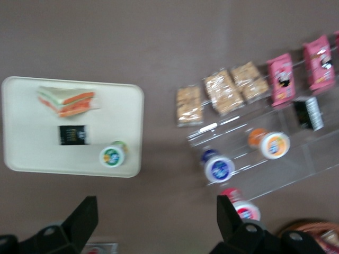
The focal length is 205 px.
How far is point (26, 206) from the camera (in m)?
0.604
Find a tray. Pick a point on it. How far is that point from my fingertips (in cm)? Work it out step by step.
Where the fingertips would meet: pixel (159, 197), depth ≈ 15.5 cm
Tray: pixel (22, 153), depth ≈ 58.2 cm
Forward = object depth − fingertip depth = 58.2 − 15.5 = 42.7 cm
Right of the fingertips ≈ -42.2 cm
Down from the fingertips ≈ 2.1 cm
Straight-line distance = √(forward² + right² + down²) = √(42.7² + (-42.2)² + 2.1²) = 60.1 cm
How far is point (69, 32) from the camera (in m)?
0.543
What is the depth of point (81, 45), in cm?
54.9
